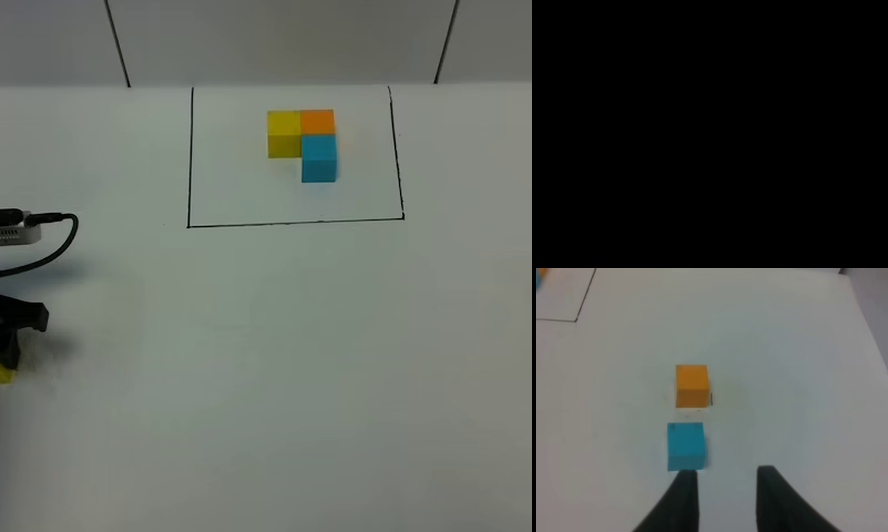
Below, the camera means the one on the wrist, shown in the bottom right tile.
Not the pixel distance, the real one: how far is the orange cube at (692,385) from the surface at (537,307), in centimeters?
roughly 30.3cm
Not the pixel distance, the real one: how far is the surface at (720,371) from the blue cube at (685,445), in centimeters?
roughly 16.2cm
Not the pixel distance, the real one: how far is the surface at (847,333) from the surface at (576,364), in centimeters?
roughly 44.0cm
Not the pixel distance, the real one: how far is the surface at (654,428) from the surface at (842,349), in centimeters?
roughly 34.0cm
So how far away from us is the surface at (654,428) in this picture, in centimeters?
The depth is 41.5cm.
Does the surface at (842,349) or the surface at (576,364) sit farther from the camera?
Farther: the surface at (842,349)
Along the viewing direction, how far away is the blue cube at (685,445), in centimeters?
Around 36.3cm.
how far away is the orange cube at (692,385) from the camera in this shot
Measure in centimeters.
Its depth is about 41.0cm.
